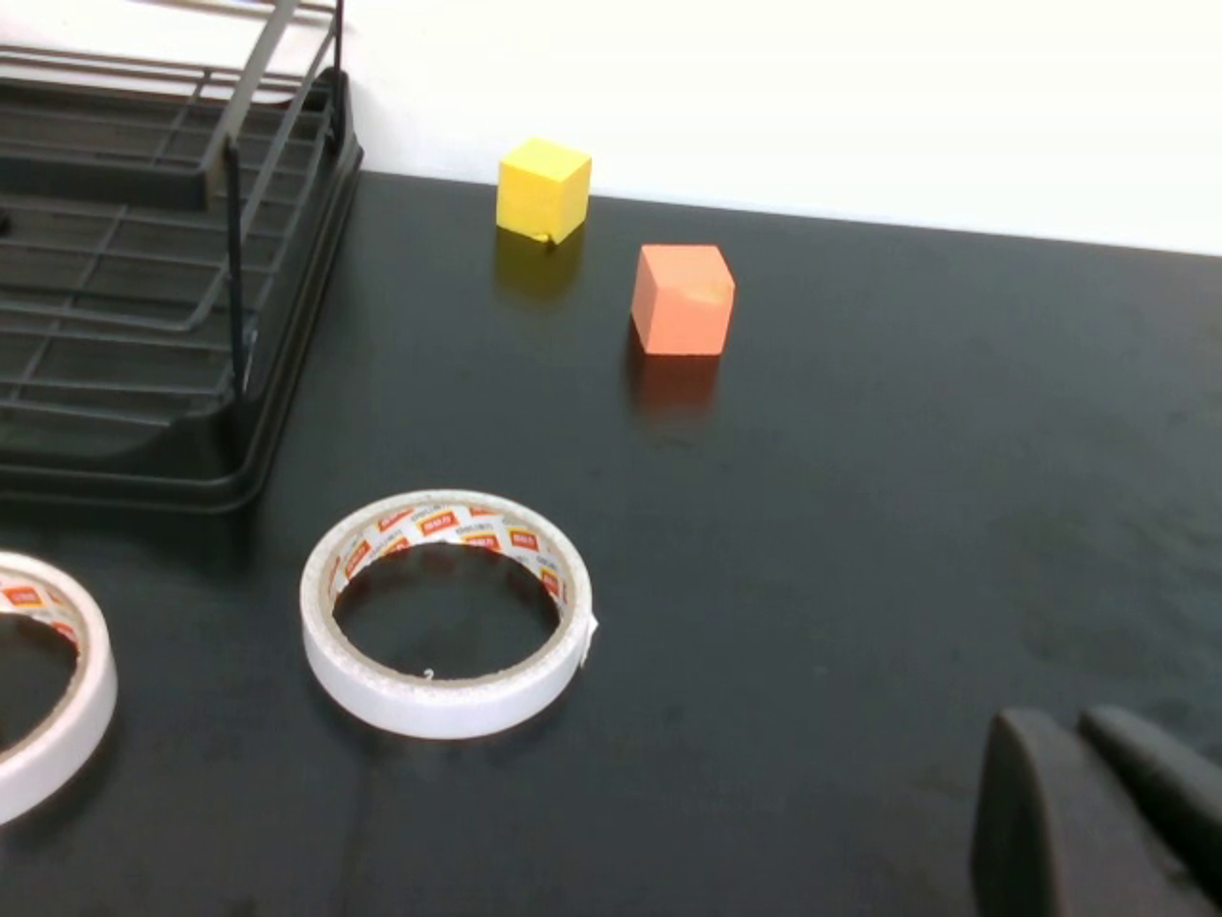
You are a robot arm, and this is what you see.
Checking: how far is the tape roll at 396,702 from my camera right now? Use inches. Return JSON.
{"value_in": 14.3}

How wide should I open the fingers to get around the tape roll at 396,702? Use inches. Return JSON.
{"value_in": 3.7}

